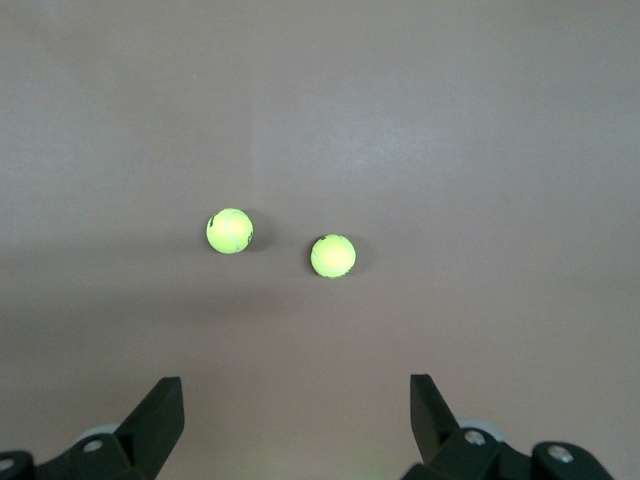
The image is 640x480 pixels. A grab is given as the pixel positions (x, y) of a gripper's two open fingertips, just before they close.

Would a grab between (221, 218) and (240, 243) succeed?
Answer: No

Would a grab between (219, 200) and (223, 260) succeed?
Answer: Yes

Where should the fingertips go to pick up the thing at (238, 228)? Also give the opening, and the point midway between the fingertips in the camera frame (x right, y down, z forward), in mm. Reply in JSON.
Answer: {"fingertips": [[214, 206], [247, 254]], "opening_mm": 85, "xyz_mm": [-136, -16, 578]}

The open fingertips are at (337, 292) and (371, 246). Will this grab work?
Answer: No

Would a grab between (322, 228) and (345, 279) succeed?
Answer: Yes

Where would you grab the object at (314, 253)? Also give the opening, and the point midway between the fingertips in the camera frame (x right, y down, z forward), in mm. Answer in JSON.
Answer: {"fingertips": [[306, 264], [358, 244]], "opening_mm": 87, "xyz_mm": [15, 20, 597]}

